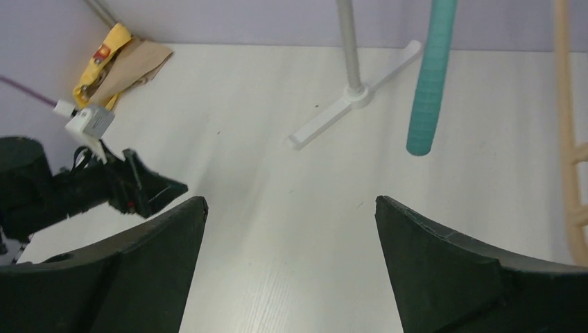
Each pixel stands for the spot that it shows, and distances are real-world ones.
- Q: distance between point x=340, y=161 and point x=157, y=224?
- 0.519 metres
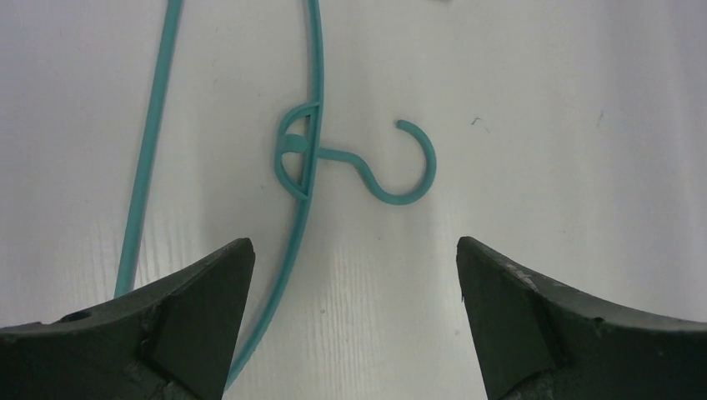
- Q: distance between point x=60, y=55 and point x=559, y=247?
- 0.362 metres
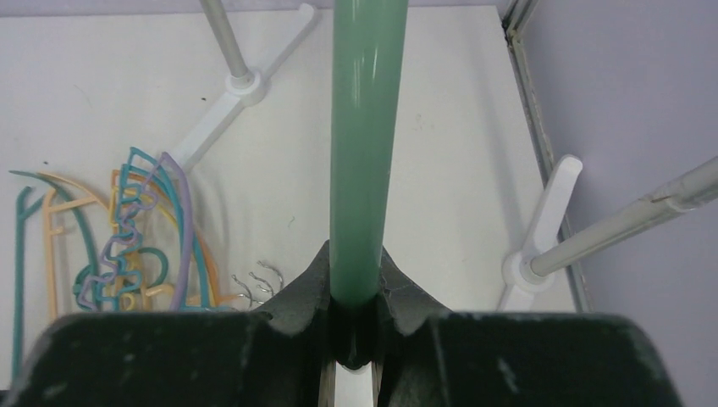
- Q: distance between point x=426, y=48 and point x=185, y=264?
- 0.497 metres
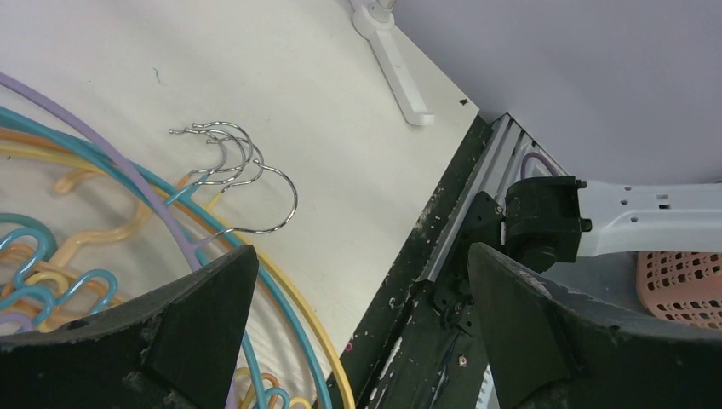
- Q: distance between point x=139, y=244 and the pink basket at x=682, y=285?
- 0.726 metres
